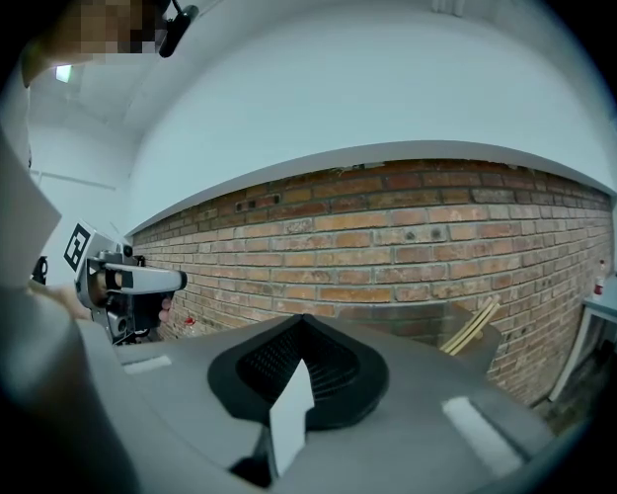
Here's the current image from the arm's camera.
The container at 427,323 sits 37.5 centimeters from the camera.
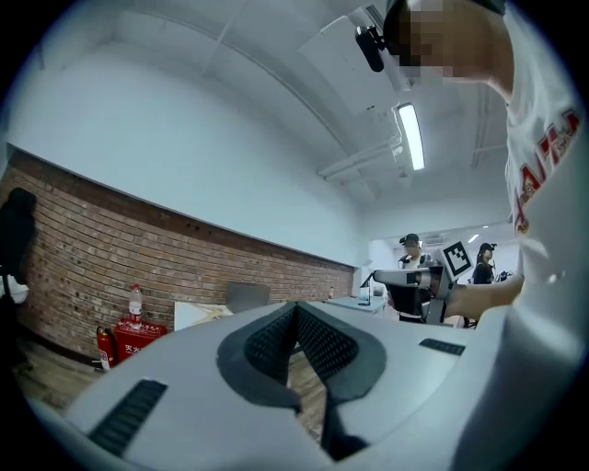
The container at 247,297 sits 105.8 centimeters from the camera.
